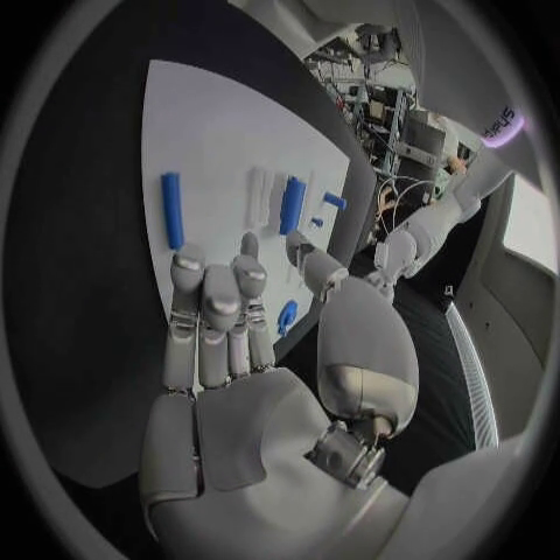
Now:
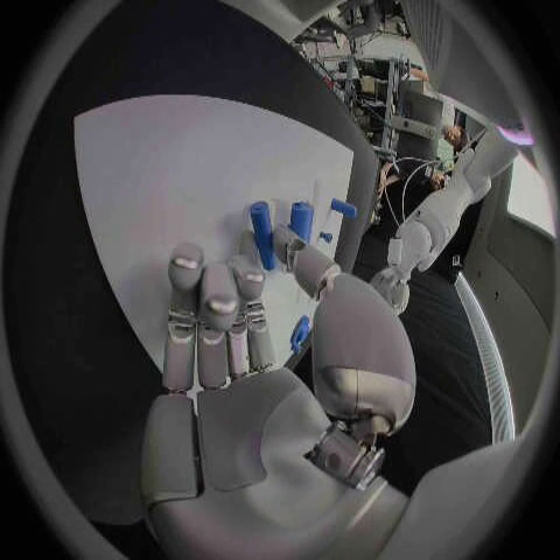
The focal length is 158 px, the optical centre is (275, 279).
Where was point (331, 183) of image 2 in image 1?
[326, 177]
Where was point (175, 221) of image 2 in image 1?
[202, 156]
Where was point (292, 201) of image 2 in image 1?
[290, 179]
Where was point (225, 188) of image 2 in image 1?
[241, 148]
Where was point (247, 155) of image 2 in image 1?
[260, 130]
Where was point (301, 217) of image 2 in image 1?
[293, 190]
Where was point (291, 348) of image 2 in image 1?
[278, 331]
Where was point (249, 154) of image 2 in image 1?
[261, 129]
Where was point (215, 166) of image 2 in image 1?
[236, 129]
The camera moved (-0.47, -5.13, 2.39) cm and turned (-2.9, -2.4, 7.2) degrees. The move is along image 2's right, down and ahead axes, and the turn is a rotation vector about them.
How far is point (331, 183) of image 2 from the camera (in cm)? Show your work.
Match in image 1: (326, 177)
Lens distortion: too large to triangulate
Estimated depth ≈ 22.7 cm
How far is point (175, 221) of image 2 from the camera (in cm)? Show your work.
Match in image 1: (202, 156)
Lens distortion: too large to triangulate
Estimated depth ≈ 8.5 cm
